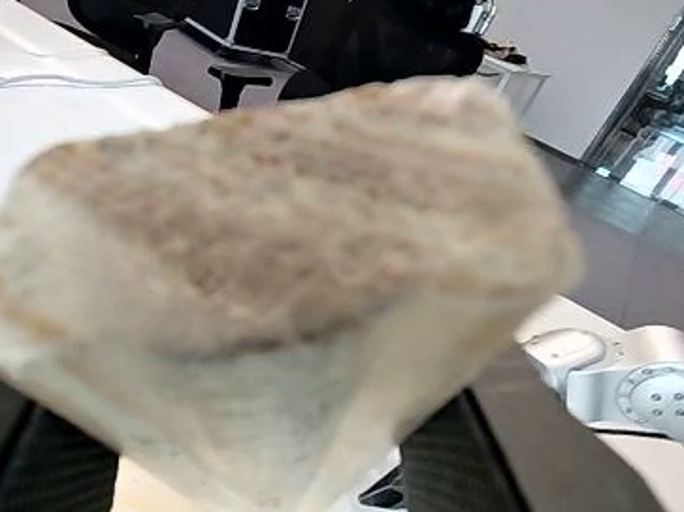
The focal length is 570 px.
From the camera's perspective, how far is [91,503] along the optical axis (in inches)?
2.83

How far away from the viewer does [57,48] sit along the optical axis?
35.41 inches

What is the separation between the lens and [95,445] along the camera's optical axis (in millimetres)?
71

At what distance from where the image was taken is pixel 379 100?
6.2 cm

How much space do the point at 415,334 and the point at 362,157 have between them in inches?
0.75

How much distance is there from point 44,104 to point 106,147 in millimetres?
765

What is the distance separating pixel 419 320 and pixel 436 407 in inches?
0.78

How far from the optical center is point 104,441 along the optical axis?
2.77 inches

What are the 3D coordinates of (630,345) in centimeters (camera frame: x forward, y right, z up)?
(42.8, 19.4, -6.2)

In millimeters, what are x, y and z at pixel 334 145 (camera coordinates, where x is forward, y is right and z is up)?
(60, -1, 11)

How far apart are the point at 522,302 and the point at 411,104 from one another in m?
0.023

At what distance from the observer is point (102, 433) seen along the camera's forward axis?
0.067 m

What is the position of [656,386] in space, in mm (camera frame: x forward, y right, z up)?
(407, 201, -86)

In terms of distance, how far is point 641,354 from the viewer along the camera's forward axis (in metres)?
0.415

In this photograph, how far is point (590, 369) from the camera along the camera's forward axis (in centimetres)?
41.9

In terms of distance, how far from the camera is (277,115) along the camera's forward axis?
6.0cm

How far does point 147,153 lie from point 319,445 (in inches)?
1.60
